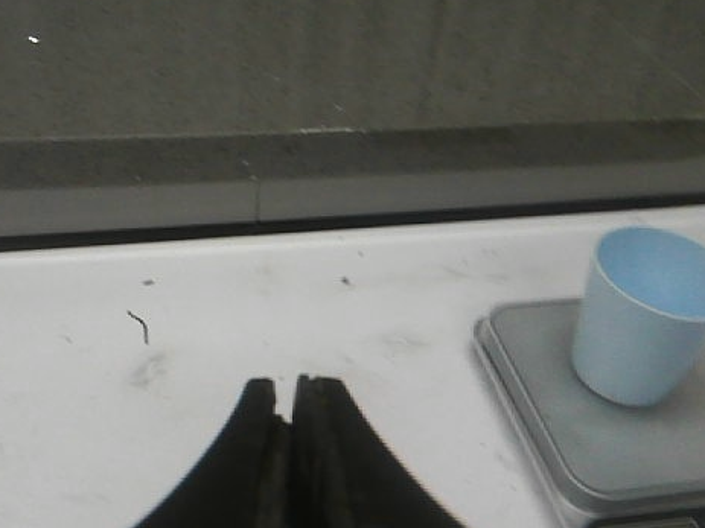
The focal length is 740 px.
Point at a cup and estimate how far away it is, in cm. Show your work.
Position in the image: (660, 292)
Edge pixels: (605, 398), (686, 237)
Size in pixels = √((686 - 605)² + (398 - 237)²) = 180 px
True size ≈ 10.2 cm
Depth = focal length × true size / size in pixels = 740 × 10.2 / 180 = 41.9 cm
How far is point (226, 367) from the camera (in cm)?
48.9
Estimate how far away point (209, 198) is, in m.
0.569
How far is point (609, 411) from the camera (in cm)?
43.6
